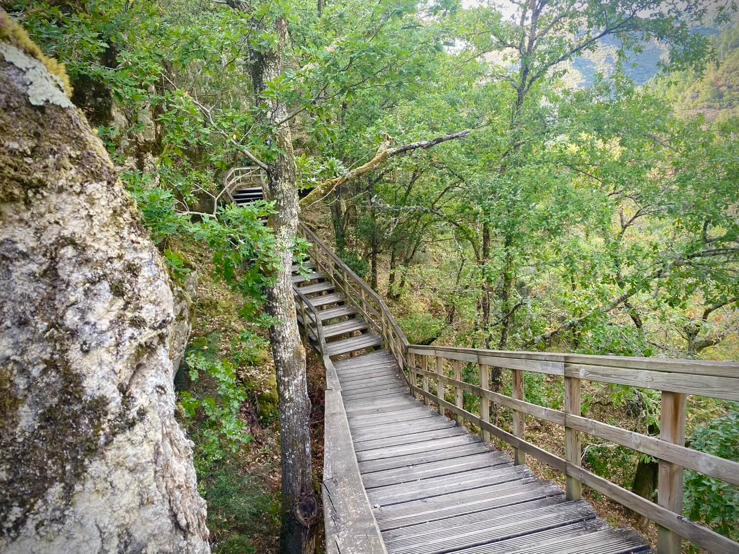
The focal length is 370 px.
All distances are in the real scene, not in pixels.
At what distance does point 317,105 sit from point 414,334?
26.9ft

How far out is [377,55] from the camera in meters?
4.45

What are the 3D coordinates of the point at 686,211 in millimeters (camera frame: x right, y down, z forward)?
(5787, -1189, 6727)

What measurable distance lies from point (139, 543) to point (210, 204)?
450 inches

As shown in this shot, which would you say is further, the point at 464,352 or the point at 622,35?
the point at 622,35

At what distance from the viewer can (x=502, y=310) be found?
29.5 feet

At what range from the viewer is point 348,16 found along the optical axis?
895 centimetres

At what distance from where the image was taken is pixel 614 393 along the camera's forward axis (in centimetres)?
544

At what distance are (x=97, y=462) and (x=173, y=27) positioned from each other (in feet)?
16.6

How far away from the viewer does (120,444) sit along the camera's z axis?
75.9 inches

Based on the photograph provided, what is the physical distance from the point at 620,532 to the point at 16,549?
323cm

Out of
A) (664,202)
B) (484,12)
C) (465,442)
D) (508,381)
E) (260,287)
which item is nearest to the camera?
(465,442)

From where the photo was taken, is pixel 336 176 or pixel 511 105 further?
pixel 511 105

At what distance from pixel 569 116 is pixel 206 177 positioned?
7.67 meters

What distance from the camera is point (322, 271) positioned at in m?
12.7

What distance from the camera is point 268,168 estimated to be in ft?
18.9

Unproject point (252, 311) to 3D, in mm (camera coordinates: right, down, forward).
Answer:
(-1697, 502, 5359)

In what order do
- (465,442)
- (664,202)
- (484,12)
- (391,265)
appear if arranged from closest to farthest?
(465,442) → (664,202) → (484,12) → (391,265)

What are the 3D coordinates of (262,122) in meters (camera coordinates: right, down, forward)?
(-1.50, -2.16, 5.14)

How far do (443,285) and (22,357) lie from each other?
424 inches

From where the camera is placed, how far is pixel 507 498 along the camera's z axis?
289 cm

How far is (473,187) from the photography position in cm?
836

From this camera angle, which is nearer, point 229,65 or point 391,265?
point 229,65
